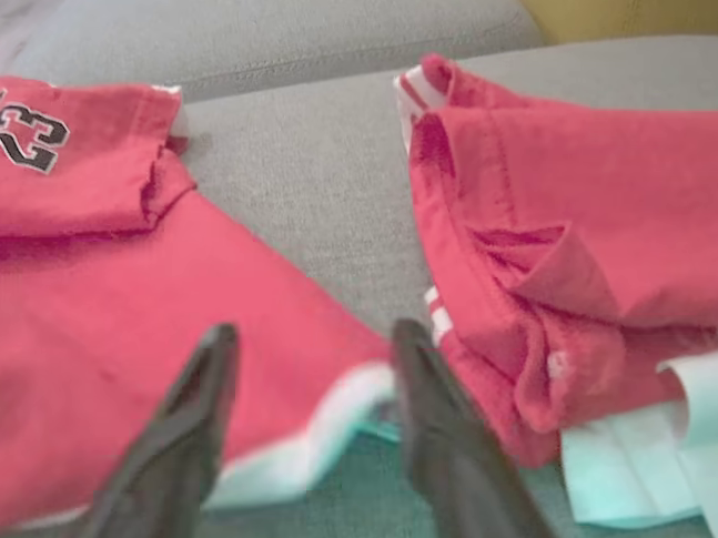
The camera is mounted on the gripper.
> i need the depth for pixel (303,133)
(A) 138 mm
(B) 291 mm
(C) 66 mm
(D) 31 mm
(B)
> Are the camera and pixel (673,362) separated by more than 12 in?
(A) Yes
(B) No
(B)
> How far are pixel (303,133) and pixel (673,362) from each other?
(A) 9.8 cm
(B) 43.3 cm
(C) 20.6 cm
(C)
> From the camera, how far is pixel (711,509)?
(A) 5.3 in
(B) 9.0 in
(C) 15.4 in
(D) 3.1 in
(A)
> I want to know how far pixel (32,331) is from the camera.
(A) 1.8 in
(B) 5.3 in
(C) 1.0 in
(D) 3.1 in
(B)
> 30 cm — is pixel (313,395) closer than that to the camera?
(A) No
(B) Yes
(B)
